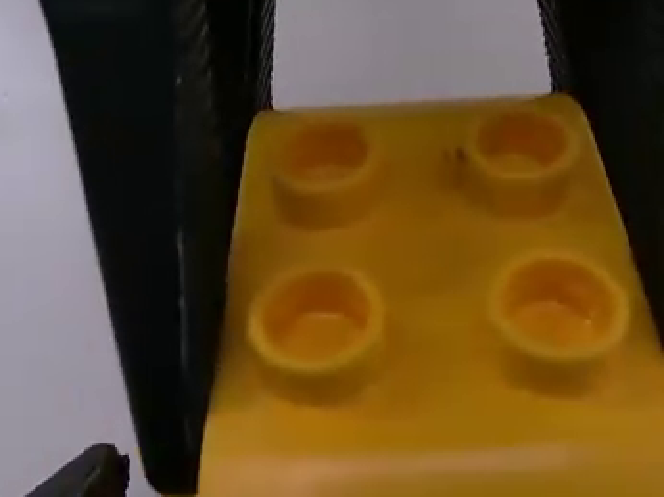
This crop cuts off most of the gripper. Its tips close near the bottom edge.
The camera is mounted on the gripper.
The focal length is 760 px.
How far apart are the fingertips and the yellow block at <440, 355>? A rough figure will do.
Roughly 2 inches.
